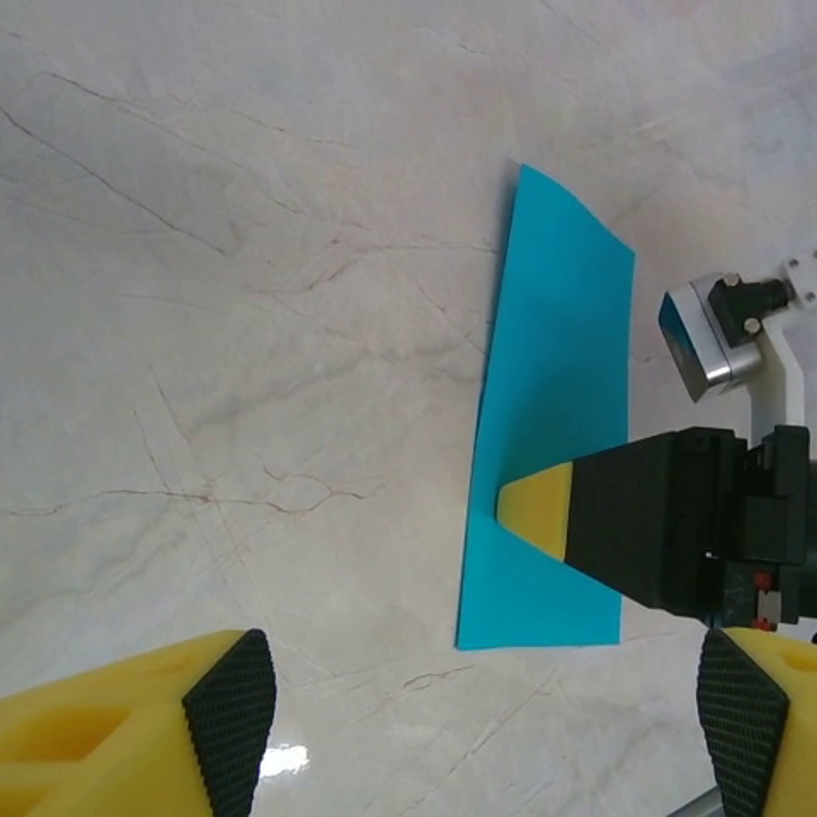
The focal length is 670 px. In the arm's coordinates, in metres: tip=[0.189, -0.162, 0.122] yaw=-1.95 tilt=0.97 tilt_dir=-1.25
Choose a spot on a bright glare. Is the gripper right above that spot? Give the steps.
Bright glare: at (281, 758)
Going straight down, the gripper lands at: (151, 585)
Error right in the picture ~ 0.038 m
Error up in the picture ~ -0.053 m
Picture right, in the arm's axes = (cos(yaw), sin(yaw)) = (cos(-1.95), sin(-1.95)) = (-0.370, -0.929)
Picture up, in the arm's axes = (-sin(yaw), cos(yaw)) = (0.929, -0.370)
Move = error right * picture right + error up * picture up = 0.038 * (-0.370, -0.929) + (-0.053) * (0.929, -0.370) = (-0.063, -0.016) m
Goal = tip + move = (0.189, -0.162) + (-0.063, -0.016) = (0.126, -0.178) m
Length of the move = sqrt((-0.063)**2 + (-0.016)**2) = 0.065 m
Lined up (within 0.02 m)? 0.065 >= 0.02, so no
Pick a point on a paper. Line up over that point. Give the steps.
Paper: at (554, 400)
Going straight down, the gripper lands at: (151, 585)
Error right in the picture ~ 0.165 m
Error up in the picture ~ 0.059 m
Picture right, in the arm's axes = (cos(yaw), sin(yaw)) = (cos(-1.95), sin(-1.95)) = (-0.370, -0.929)
Picture up, in the arm's axes = (-sin(yaw), cos(yaw)) = (0.929, -0.370)
Move = error right * picture right + error up * picture up = 0.165 * (-0.370, -0.929) + 0.059 * (0.929, -0.370) = (-0.006, -0.175) m
Goal = tip + move = (0.189, -0.162) + (-0.006, -0.175) = (0.183, -0.337) m
Length of the move = sqrt((-0.006)**2 + (-0.175)**2) = 0.175 m
Lined up already (within 0.02 m)? 0.175 >= 0.02, so no
